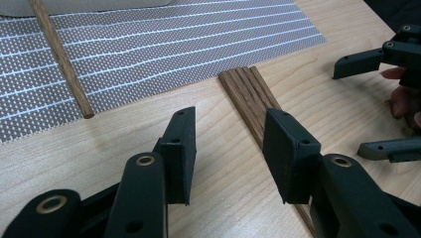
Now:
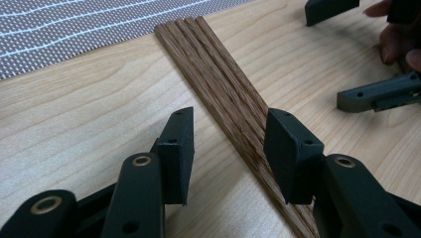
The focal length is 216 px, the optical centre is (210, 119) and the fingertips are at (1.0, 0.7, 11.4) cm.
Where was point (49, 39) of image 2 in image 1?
[140, 76]
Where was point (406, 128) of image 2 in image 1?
[412, 176]
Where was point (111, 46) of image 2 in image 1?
[186, 85]
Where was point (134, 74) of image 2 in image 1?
[204, 112]
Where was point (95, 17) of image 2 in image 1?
[174, 59]
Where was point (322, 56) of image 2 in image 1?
[345, 106]
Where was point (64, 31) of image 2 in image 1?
[151, 70]
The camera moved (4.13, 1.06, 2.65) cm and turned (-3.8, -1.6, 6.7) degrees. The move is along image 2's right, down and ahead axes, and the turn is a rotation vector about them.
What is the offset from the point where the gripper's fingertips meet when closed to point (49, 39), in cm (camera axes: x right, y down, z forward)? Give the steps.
In image 1: (140, 76)
Lens distortion: small
Without the rotation = (140, 76) rotated by (3.8, 1.6, -6.7) degrees = (140, 70)
Disparity in x = 140 - 49 = 91 px
Pixels from centre = 140 - 210 = -70 px
Depth = (focal length * move right - pixels from centre * move ahead) / disparity = (216 * 4.13 - (-70) * 2.65) / 91 = (892.08 - (-185.5)) / 91 = 1077.58 / 91 = 11.8 cm
Right of the camera ≈ -8.9 cm
Down from the camera ≈ -4.5 cm
Offset = (right, down, depth) - fingertips = (-8.9, -4.5, 11.8) - (1.0, 0.7, 11.4) = (-9.9, -5.2, 0.4) cm
Would closing now pinch that exact spot? no
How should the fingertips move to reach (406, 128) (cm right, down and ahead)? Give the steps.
In image 1: (412, 176)
Lens distortion: small
Without the rotation = (412, 176) rotated by (3.8, 1.6, -6.7) degrees = (426, 138)
Disparity in x = 426 - 406 = 20 px
Pixels from centre = 426 - 210 = 216 px
Depth = (focal length * move right - pixels from centre * move ahead) / disparity = (216 * 4.13 - 216 * 2.65) / 20 = (892.08 - 572.4) / 20 = 319.68 / 20 = 16.0 cm
Right of the camera ≈ 14.7 cm
Down from the camera ≈ 0.7 cm
Offset = (right, down, depth) - fingertips = (14.7, 0.7, 16.0) - (1.0, 0.7, 11.4) = (13.7, 0.0, 4.6) cm
Would closing now pinch that exact spot? no
